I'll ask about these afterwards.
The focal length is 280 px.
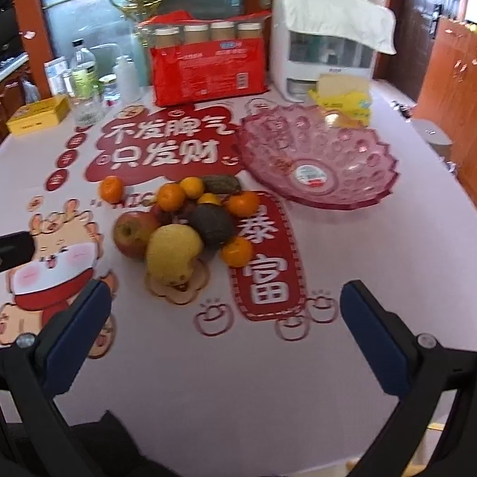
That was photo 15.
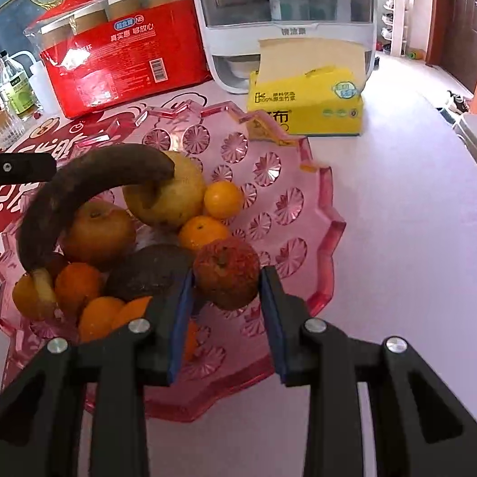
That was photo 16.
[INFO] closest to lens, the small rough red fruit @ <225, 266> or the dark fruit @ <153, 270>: small rough red fruit
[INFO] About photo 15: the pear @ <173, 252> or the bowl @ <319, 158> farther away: bowl
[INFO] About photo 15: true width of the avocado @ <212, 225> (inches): 2
